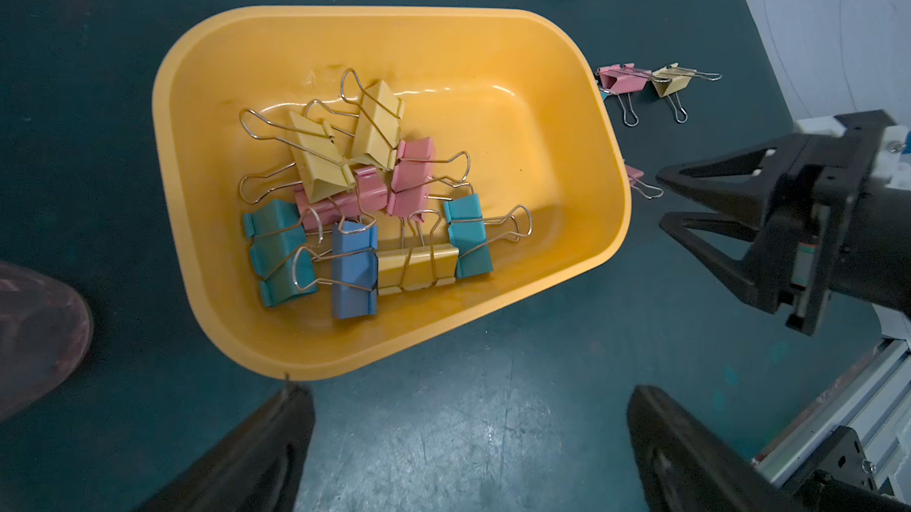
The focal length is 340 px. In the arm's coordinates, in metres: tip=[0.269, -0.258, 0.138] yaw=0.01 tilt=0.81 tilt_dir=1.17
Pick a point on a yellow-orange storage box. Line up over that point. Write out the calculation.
Yellow-orange storage box: pixel (490, 121)
Where the gripper would land: (392, 353)
Offset right in the picture ≈ 0.069 m
Offset up in the picture ≈ 0.161 m
Picture right, in the arm's axes = (cos(yaw), sin(yaw)) = (cos(0.01), sin(0.01)) = (1.000, 0.010)
Picture up, in the arm's axes = (-sin(yaw), cos(yaw)) = (-0.010, 1.000)
Move = offset right × picture right + offset up × picture up = 0.069 × (1.000, 0.010) + 0.161 × (-0.010, 1.000) = (0.067, 0.162) m
New position = tip + move = (0.269, -0.258) + (0.067, 0.162) = (0.336, -0.096) m
Distance to move = √(0.067² + 0.162²) = 0.175 m
Already lined up (within 0.02 m)? 0.175 ≥ 0.02, so no
